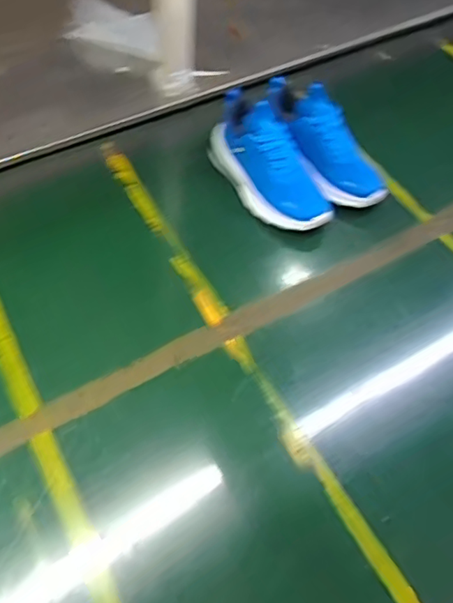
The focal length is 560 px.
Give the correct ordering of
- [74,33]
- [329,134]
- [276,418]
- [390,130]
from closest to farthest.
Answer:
[276,418], [329,134], [74,33], [390,130]

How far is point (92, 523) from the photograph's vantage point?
1.860ft

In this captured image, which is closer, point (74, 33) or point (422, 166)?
point (74, 33)

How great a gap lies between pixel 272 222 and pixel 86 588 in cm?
47.4

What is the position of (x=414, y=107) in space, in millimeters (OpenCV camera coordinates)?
(449, -471, 1350)

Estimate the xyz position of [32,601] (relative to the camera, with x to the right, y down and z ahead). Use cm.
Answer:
(-18.1, 27.6, 53.5)

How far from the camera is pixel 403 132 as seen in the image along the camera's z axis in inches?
58.64

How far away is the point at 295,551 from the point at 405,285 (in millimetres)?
352

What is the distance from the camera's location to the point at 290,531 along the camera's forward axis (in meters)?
0.580

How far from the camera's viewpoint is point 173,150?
992 mm

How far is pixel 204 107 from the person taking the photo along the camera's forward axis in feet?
3.030

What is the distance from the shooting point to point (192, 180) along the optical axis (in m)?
1.025

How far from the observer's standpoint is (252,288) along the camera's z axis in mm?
1082

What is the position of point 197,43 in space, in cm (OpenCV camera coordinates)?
(-4.5, -40.8, 84.4)

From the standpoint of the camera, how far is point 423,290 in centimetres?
75.2

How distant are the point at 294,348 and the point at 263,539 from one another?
0.208m

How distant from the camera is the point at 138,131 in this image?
97.6cm

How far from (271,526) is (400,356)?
0.266m

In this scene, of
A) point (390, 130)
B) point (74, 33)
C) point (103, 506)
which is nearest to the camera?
point (103, 506)

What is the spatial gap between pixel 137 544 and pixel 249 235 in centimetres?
61.6

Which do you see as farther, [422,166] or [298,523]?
[422,166]

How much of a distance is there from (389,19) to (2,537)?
1492mm
